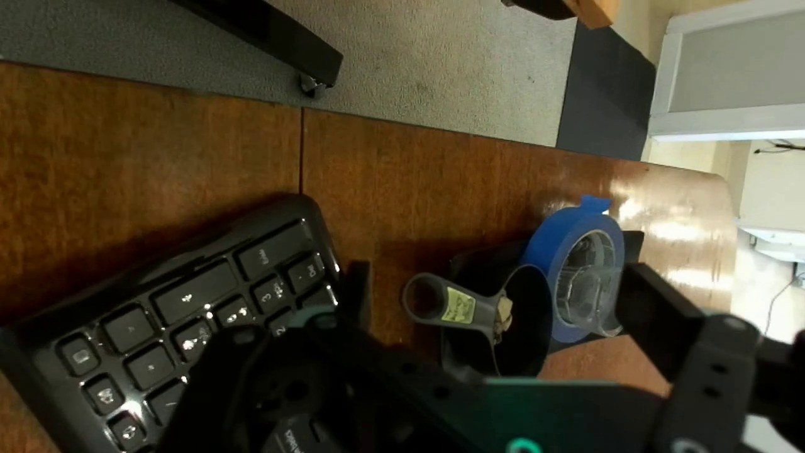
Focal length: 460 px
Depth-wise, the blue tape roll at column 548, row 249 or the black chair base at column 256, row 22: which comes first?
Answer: the blue tape roll
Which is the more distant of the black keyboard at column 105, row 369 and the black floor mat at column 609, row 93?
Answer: the black floor mat
